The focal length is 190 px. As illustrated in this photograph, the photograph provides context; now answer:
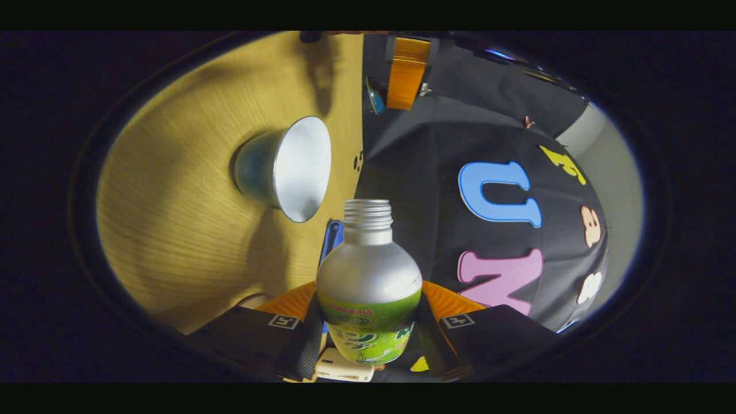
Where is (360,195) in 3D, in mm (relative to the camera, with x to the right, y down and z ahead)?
(-29, -63, 620)

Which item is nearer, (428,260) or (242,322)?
(242,322)

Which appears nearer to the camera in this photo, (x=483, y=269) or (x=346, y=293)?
(x=346, y=293)

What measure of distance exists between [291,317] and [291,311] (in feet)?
0.036

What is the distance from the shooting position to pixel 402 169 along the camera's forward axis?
0.579m

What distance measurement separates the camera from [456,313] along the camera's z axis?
75mm

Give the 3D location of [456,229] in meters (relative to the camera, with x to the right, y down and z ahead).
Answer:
(0.262, 0.058, 0.500)

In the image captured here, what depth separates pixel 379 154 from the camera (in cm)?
59.8

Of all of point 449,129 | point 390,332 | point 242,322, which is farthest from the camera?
point 449,129

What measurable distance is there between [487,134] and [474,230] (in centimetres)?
37.5

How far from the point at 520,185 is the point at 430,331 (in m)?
0.624

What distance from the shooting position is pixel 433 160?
0.546 metres

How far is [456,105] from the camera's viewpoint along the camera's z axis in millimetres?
490

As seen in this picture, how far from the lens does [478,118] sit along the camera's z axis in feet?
1.547

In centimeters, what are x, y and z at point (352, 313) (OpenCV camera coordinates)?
(-0.9, 5.9, 8.0)

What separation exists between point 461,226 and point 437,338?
19.56 inches

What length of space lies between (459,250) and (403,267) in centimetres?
46.8

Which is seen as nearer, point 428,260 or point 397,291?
point 397,291

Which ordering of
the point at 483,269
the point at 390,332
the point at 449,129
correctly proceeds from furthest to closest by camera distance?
the point at 449,129, the point at 483,269, the point at 390,332

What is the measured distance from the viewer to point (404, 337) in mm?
97

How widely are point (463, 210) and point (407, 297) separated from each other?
0.496 metres

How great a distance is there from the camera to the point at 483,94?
43.3 cm

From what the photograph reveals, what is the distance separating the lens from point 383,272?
0.276 ft
